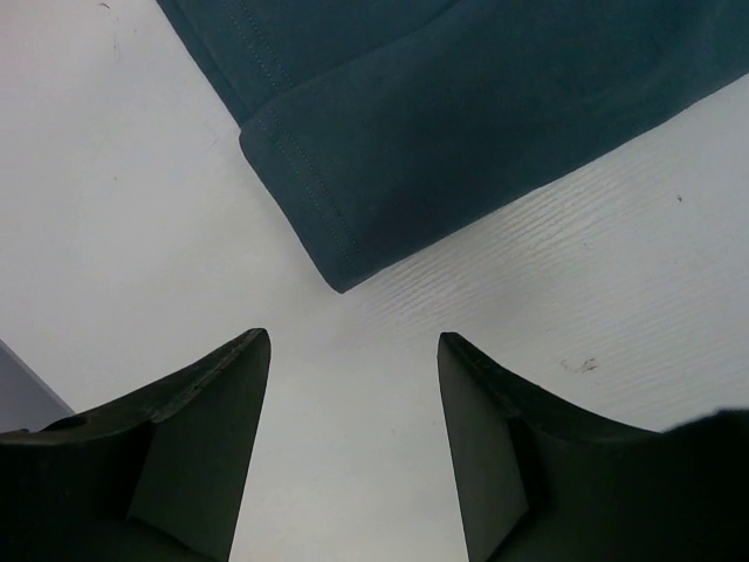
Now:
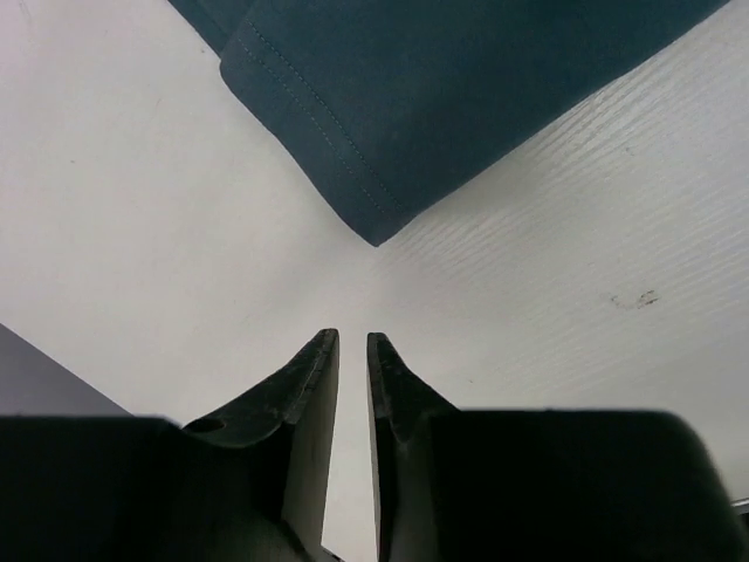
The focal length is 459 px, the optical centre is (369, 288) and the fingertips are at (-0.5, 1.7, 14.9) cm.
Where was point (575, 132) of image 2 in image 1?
[548, 225]
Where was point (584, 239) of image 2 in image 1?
[545, 309]
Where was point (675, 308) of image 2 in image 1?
[610, 375]
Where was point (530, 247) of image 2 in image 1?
[502, 310]
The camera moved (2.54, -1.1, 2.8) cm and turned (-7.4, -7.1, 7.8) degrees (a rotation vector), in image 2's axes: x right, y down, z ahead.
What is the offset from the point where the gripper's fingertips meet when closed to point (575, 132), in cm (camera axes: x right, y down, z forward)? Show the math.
Match in image 1: (548, 225)
Lens distortion: small
Corrected for the turn = (548, 225) rotated by (7.4, 7.1, -7.8) degrees = (608, 127)
Shift in x = 608 − 575 = 33 px
Pixels from centre = 608 − 369 = 239 px
Depth = (focal length × move right − pixels from centre × move ahead) ÷ shift = (459 × 2.54 − 239 × 2.8) ÷ 33 = (1165.86 − 669.2) ÷ 33 = 496.66 ÷ 33 = 15.1 cm
Right of the camera = (x − centre x) × depth ÷ focal length = (575 − 369) × 15.1 ÷ 459 = 6.8 cm
Down from the camera = (y − centre y) × depth ÷ focal length = (132 − 288) × 15.1 ÷ 459 = -5.1 cm
From the fingertips = (right, down, depth) − fingertips = (6.8, -5.1, 15.1) − (-0.5, 1.7, 14.9) = (7.3, -6.8, 0.2) cm
Between the fingers? no
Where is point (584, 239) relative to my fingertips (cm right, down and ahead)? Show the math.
Match in image 1: (545, 309)
Lens distortion: small
Corrected for the turn = (545, 309) rotated by (7.4, 7.1, -7.8) degrees = (612, 219)
Shift in x = 612 − 584 = 28 px
Pixels from centre = 612 − 369 = 243 px
Depth = (focal length × move right − pixels from centre × move ahead) ÷ shift = (459 × 2.54 − 243 × 2.8) ÷ 28 = (1165.86 − 680.4) ÷ 28 = 485.46 ÷ 28 = 17.3 cm
Right of the camera = (x − centre x) × depth ÷ focal length = (584 − 369) × 17.3 ÷ 459 = 8.1 cm
Down from the camera = (y − centre y) × depth ÷ focal length = (239 − 288) × 17.3 ÷ 459 = -1.8 cm
From the fingertips = (right, down, depth) − fingertips = (8.1, -1.8, 17.3) − (-0.5, 1.7, 14.9) = (8.6, -3.5, 2.4) cm
Between the fingers? no
